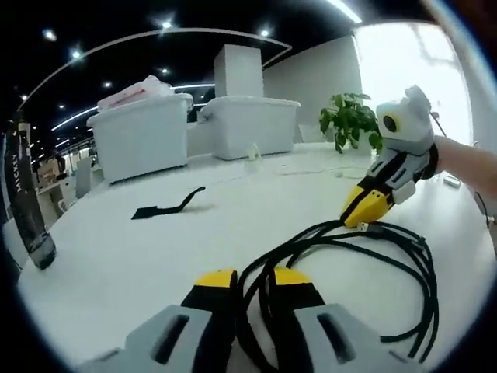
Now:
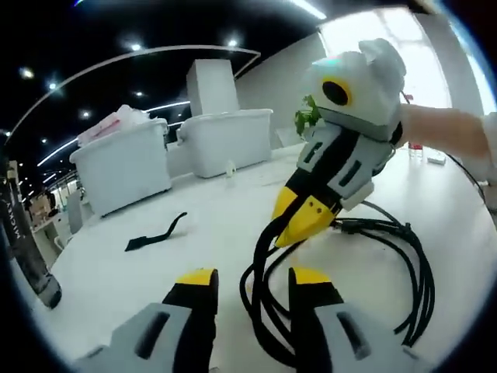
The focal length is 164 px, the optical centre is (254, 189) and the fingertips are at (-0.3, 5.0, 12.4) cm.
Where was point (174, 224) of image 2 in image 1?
[189, 198]
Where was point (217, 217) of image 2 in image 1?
[236, 197]
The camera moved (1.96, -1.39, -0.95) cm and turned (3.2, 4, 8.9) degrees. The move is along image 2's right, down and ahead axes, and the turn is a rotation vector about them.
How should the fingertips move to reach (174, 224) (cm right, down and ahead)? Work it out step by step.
Match in image 1: (189, 198)
Lens distortion: small
Corrected for the turn = (189, 198) rotated by (-3.2, -4, -8.9) degrees = (178, 219)
Parallax in y = 219 - 224 = -5 px, too small to triangulate
Depth by eye ≈ 24.0 cm
Right of the camera ≈ -13.0 cm
Down from the camera ≈ 5.6 cm
Offset = (right, down, depth) - fingertips = (-13.0, 5.6, 24.0) - (-0.3, 5.0, 12.4) = (-12.7, 0.6, 11.6) cm
Between the fingers? no
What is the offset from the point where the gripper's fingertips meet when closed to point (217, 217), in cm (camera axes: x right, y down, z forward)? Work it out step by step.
Match in image 1: (236, 197)
Lens distortion: small
Corrected for the turn = (236, 197) rotated by (-3.2, -4, -8.9) degrees = (226, 210)
Parallax in x = 226 - 217 = 9 px, too small to triangulate
Depth by eye ≈ 28.2 cm
Right of the camera ≈ -6.6 cm
Down from the camera ≈ 4.9 cm
Offset = (right, down, depth) - fingertips = (-6.6, 4.9, 28.2) - (-0.3, 5.0, 12.4) = (-6.3, -0.1, 15.8) cm
Between the fingers? no
